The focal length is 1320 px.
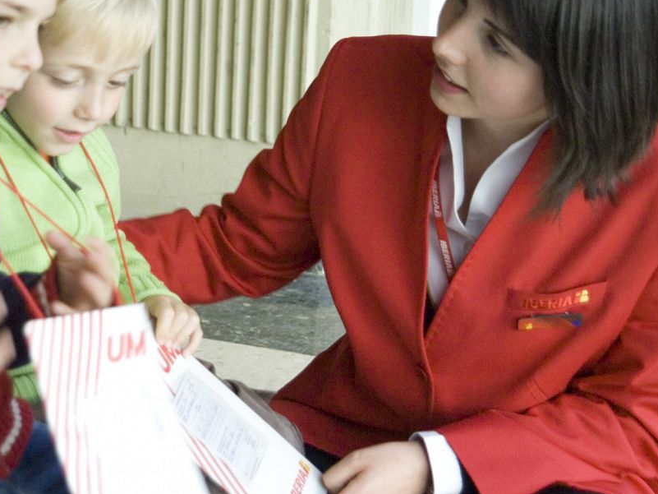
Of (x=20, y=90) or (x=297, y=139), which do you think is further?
(x=297, y=139)

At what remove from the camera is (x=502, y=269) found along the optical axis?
167 cm

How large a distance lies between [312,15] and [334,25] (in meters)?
0.07

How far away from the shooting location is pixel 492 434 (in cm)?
161

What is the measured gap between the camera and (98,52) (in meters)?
1.53

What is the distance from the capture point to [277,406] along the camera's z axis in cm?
189

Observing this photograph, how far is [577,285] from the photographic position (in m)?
1.66

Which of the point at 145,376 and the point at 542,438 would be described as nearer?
the point at 145,376

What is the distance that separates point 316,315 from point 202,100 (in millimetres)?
810

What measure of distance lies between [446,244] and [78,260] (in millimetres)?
591

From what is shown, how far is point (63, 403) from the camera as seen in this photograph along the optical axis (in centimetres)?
111

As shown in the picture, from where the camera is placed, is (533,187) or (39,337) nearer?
(39,337)

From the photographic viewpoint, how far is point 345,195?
1774 mm

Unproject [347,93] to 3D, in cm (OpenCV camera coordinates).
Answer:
(2, -21, 181)

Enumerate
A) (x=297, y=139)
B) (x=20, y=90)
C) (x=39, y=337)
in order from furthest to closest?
1. (x=297, y=139)
2. (x=20, y=90)
3. (x=39, y=337)

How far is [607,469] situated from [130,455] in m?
0.73

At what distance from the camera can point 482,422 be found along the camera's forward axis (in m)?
1.62

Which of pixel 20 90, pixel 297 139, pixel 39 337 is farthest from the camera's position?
pixel 297 139

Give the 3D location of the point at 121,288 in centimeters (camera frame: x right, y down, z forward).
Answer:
(-26, 5, 162)

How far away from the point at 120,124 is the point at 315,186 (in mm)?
2170

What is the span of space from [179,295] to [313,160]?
267mm

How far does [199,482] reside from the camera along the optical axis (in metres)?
1.20

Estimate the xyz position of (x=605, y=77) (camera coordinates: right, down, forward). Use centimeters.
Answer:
(32, -20, 156)
